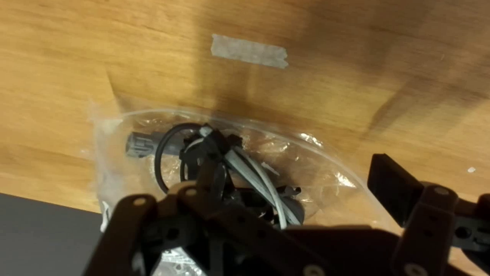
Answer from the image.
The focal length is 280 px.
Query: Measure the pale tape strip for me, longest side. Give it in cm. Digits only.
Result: 3.9
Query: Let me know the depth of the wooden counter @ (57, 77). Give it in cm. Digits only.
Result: 18.3
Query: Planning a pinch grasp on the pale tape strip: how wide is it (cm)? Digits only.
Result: 1.2
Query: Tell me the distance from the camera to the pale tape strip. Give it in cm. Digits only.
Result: 14.5
